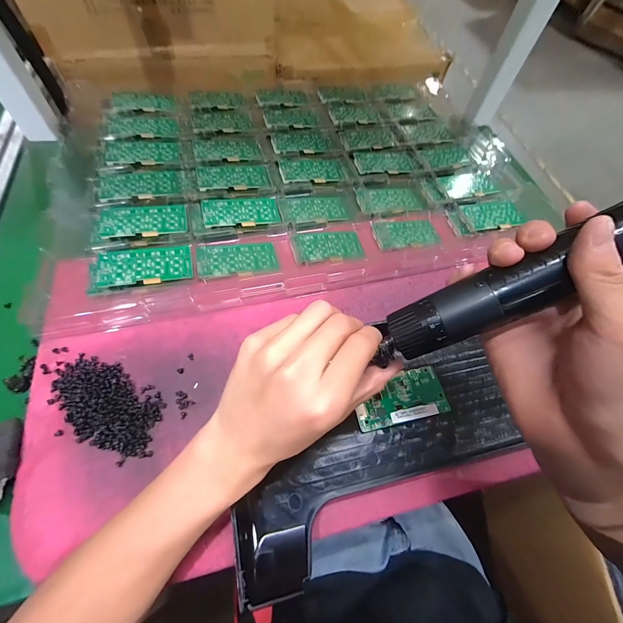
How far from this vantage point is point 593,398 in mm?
147

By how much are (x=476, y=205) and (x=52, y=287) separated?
21.76 inches

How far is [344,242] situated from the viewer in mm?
412

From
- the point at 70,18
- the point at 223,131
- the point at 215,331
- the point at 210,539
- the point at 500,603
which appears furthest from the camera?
the point at 70,18

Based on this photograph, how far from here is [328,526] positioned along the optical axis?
10.30 inches

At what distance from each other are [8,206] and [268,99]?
1.394ft

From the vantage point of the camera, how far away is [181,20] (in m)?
0.716

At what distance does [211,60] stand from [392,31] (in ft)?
2.122

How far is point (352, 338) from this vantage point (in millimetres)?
183

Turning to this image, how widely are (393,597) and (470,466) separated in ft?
0.636

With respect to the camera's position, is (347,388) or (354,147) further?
(354,147)

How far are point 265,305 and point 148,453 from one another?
0.595 ft

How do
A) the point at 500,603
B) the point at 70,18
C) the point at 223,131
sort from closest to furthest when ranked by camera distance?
the point at 500,603 → the point at 223,131 → the point at 70,18

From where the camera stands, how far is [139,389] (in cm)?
29.8

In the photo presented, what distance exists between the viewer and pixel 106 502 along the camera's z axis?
0.255 metres

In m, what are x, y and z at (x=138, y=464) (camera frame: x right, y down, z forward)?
(-0.151, 0.134, 0.271)

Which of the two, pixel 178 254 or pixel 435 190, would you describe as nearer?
pixel 178 254

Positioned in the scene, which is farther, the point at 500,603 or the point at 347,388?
the point at 500,603

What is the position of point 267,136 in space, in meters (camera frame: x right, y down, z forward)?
(-0.070, -0.279, 0.493)

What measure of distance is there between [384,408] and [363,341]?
0.488 feet

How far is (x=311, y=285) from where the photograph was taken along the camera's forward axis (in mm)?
374

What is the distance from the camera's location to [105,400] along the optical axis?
285 mm

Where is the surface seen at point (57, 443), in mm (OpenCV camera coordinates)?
(-222, 116, 271)
